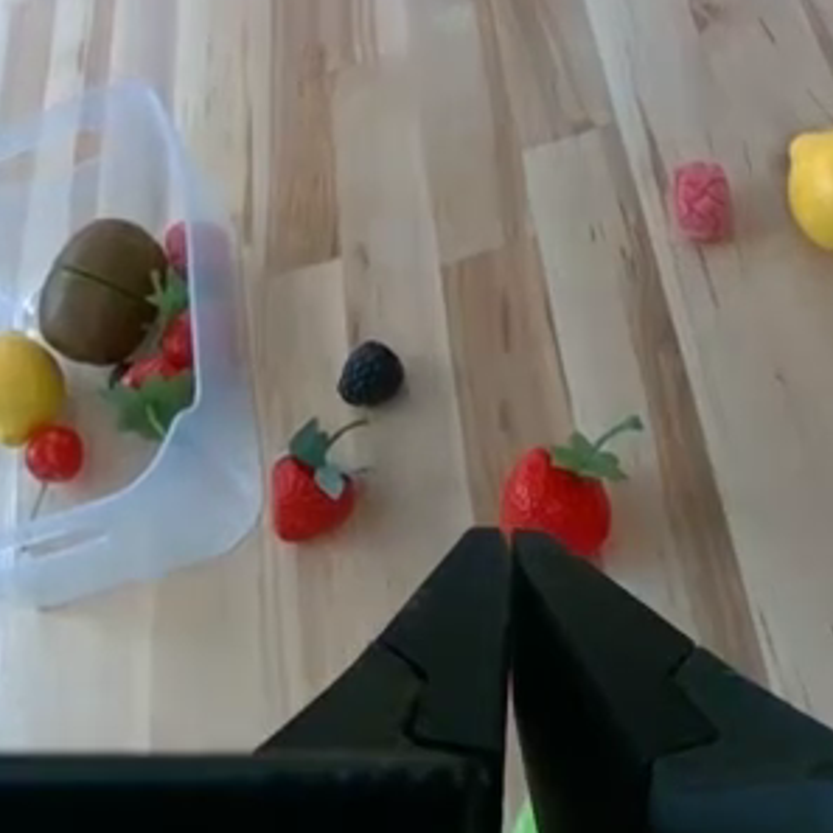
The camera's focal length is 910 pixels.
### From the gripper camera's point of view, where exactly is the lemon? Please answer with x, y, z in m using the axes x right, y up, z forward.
(-0.181, 0.013, 0.382)

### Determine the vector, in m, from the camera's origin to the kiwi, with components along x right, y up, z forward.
(-0.143, 0.054, 0.383)

